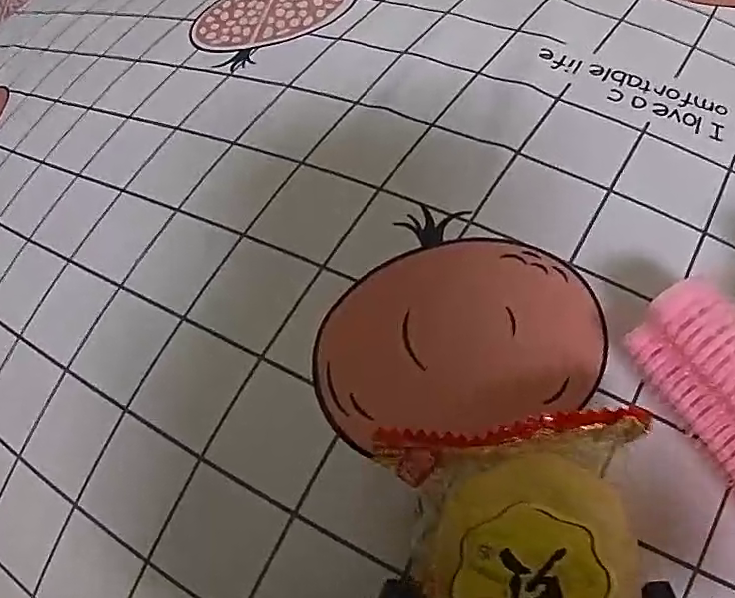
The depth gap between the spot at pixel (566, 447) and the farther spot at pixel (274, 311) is 55 millimeters.
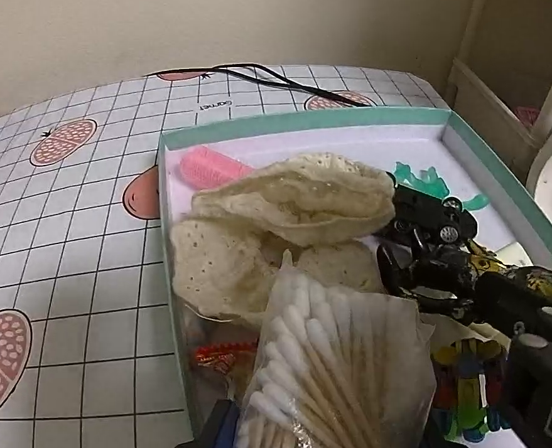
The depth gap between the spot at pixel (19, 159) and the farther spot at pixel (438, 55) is 164 millimeters.
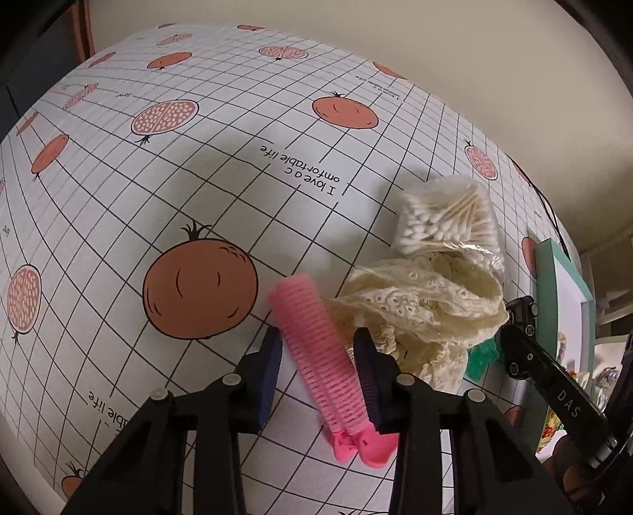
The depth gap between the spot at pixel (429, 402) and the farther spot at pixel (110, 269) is 55 millimeters.
